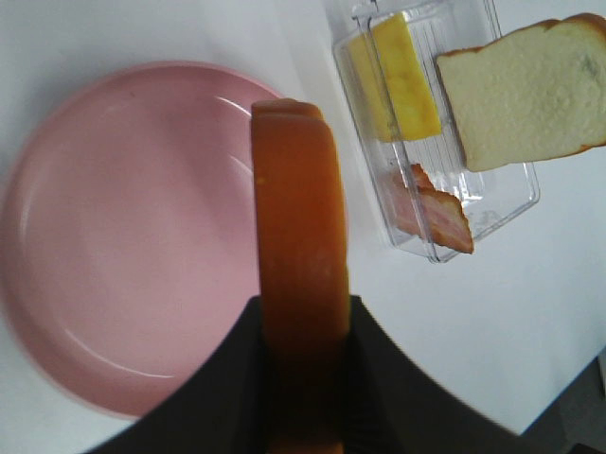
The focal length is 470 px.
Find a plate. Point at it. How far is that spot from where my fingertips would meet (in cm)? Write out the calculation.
Where the fingertips would meet: at (300, 328), depth ≈ 12.1 cm
Plate: at (129, 250), depth ≈ 28.0 cm
Ahead = object depth - fingertip depth = 28.0 - 12.1 = 15.9 cm
Right of the fingertips ≈ -10.3 cm
Down from the fingertips ≈ -0.5 cm
Distance = √(ahead² + right² + down²) = √(15.9² + (-10.3)² + (-0.5)²) = 19.0 cm
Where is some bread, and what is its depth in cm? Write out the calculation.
Position in the image: (526, 92)
Opposite edges: (518, 30), (554, 157)
Apparent size = √((554 - 518)² + (157 - 30)²) = 132 px
Physical size ≈ 9.9 cm
Depth = focal length × physical size / apparent size = 470 × 9.9 / 132 = 35.2 cm
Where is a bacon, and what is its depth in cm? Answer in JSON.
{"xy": [449, 224], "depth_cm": 31.5}
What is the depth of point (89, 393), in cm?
25.3
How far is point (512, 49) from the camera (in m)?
0.355
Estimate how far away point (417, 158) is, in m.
0.403
